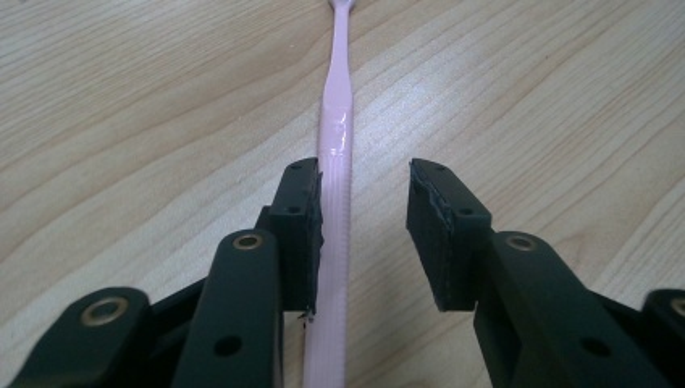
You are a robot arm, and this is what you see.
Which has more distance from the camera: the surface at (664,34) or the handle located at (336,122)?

the surface at (664,34)

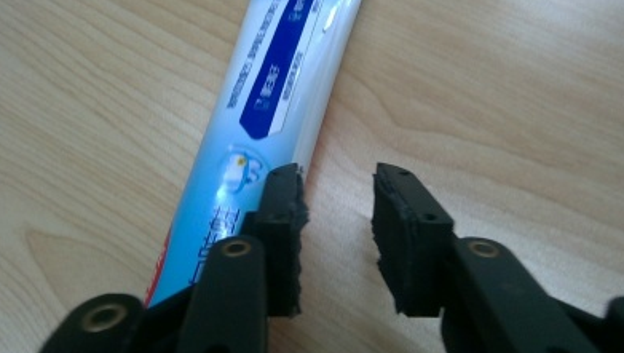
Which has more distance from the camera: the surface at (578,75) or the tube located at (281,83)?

the surface at (578,75)

